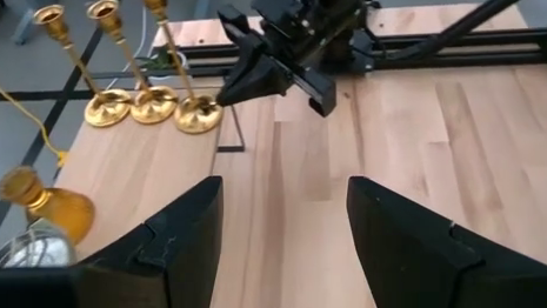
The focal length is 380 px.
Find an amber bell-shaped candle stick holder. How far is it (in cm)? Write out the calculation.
Position in the image: (58, 205)
Endpoints: (5, 176), (90, 226)
Apparent span = sqrt((90 - 5)^2 + (226 - 176)^2) = 99 px
True span ≈ 10.1 cm
Depth = focal length * true span / apparent span = 380 * 10.1 / 99 = 38.8 cm
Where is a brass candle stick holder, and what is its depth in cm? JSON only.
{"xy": [199, 111], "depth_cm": 50.4}
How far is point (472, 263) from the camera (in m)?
0.059
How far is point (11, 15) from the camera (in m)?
2.673
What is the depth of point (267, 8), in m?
0.388
